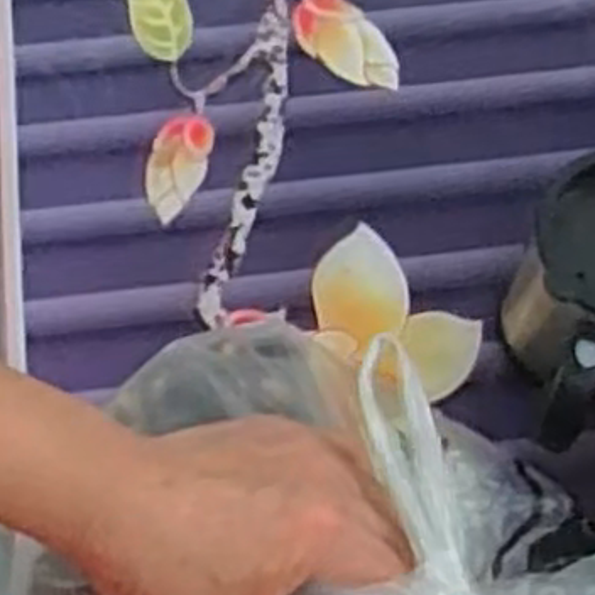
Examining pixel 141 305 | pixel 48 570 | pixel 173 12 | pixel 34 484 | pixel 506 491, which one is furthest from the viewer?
pixel 173 12

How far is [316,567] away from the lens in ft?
1.26

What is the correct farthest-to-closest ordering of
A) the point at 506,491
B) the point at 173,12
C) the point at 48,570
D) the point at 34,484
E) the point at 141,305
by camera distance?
the point at 173,12
the point at 141,305
the point at 506,491
the point at 48,570
the point at 34,484

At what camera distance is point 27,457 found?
1.233 ft

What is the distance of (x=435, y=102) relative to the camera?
0.68 metres

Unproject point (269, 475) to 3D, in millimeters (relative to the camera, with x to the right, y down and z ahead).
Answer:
(-9, 60, 397)

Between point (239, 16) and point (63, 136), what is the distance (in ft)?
0.42

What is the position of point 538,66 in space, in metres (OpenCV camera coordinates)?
(0.142, -0.136, 0.692)

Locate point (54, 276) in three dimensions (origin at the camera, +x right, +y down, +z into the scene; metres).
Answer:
(-0.130, -0.011, 0.638)

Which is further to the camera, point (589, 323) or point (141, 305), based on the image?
point (141, 305)

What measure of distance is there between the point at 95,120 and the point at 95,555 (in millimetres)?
353

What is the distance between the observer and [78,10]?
27.86 inches

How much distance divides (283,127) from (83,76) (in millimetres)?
120

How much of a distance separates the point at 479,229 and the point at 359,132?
91mm

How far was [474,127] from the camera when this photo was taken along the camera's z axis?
0.67 m

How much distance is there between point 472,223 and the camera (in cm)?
65.0

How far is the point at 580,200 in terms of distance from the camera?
0.55m

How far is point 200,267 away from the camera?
64.1cm

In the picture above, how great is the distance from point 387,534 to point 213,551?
0.06 m

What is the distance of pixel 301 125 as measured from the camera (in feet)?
2.23

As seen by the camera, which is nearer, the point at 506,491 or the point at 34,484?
the point at 34,484

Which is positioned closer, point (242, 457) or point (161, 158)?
point (242, 457)

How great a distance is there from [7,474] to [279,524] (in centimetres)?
8.8
